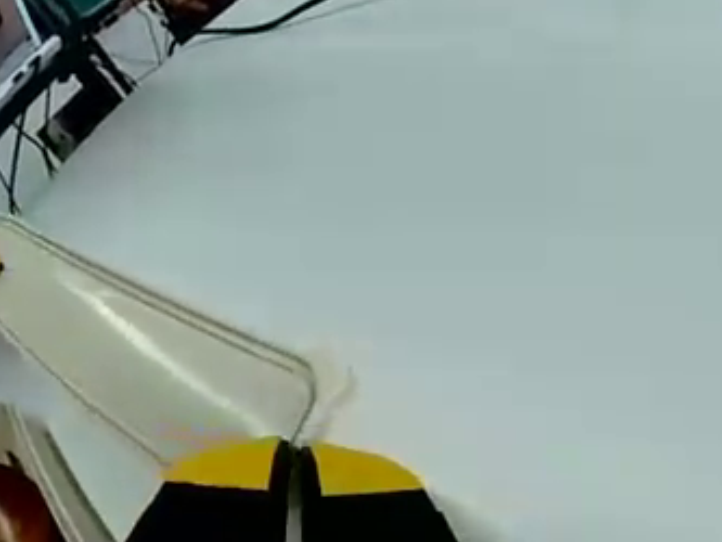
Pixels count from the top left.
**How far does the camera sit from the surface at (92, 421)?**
16.8 cm.

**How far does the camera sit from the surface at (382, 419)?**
12.6 cm.

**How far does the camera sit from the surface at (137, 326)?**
18.1 cm.

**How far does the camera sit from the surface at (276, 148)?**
24.3 cm.

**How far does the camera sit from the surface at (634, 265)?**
12.0 cm.

